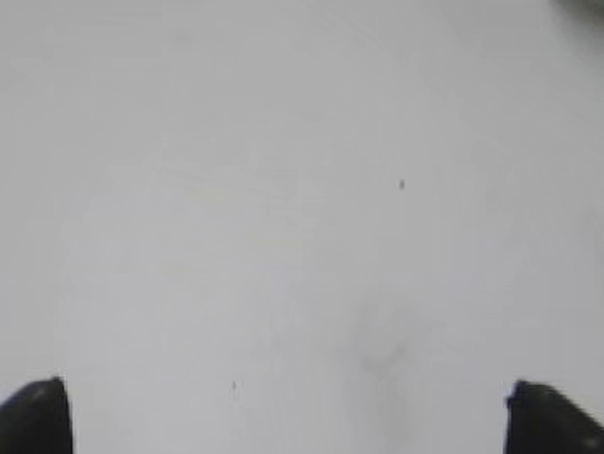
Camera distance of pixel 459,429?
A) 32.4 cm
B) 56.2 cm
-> A)
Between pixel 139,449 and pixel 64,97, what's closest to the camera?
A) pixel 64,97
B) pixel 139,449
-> B)
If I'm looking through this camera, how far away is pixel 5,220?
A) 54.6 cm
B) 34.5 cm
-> B)
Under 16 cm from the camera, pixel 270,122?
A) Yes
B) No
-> B)
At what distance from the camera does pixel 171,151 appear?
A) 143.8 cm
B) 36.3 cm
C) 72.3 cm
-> B)
